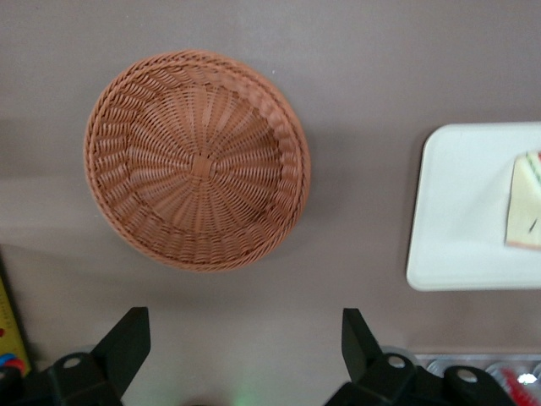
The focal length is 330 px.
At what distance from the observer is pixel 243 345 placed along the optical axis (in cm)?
59.7

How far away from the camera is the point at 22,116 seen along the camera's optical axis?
453 mm

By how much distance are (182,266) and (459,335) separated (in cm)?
50.0

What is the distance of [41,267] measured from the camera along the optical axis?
541mm

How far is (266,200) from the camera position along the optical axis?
1.570ft

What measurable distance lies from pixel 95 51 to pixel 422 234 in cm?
53.3

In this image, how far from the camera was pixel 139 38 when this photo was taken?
1.368 ft

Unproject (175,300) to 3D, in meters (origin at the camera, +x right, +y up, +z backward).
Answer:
(-0.168, -0.160, -0.563)

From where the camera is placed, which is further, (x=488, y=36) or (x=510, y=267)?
(x=510, y=267)

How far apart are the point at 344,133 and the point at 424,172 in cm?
13.2

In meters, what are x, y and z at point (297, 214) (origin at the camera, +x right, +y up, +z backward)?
(0.034, -0.009, -0.438)

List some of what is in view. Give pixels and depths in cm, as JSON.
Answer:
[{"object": "sandwich", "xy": [524, 200], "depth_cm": 48.9}, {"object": "tray", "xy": [460, 211], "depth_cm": 49.8}, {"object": "basket", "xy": [195, 158], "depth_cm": 46.0}]

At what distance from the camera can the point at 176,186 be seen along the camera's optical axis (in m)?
0.475

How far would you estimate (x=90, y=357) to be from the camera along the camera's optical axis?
4.33 inches

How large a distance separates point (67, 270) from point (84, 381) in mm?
536

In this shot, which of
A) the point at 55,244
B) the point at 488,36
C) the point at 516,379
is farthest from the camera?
the point at 516,379

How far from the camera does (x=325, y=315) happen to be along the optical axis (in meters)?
0.571

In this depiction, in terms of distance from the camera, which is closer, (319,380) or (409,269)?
(409,269)
